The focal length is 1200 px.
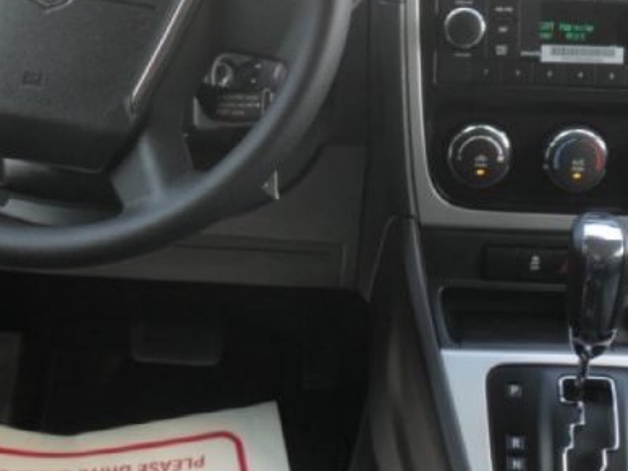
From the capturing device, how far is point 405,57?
1.29 metres

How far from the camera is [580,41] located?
1297 millimetres

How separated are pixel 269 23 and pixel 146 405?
961 mm

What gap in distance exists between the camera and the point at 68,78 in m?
1.02

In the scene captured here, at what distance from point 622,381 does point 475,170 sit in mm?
278

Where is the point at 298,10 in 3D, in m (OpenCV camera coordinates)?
(-0.01, -0.19, 1.00)

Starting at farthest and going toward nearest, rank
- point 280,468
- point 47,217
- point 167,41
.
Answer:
point 280,468 → point 47,217 → point 167,41

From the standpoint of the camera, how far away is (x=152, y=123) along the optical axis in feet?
3.43

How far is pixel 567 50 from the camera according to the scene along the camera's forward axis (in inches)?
51.1

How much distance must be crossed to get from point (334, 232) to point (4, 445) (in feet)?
1.88

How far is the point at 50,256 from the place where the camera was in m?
1.00

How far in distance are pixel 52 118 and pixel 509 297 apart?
62 centimetres

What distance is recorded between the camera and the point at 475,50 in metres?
1.30

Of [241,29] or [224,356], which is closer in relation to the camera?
[241,29]

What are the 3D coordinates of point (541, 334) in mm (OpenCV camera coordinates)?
(258, 111, 1391)

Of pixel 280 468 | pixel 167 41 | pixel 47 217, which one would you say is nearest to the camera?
pixel 167 41

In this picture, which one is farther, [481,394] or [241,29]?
[481,394]

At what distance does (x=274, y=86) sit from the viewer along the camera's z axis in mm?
1216

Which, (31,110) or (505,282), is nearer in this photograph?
(31,110)

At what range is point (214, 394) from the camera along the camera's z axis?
1.86 metres

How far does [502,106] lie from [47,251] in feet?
1.84

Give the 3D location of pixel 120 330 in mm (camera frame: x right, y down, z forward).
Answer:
(-312, 153, 1942)

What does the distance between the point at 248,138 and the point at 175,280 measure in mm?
681
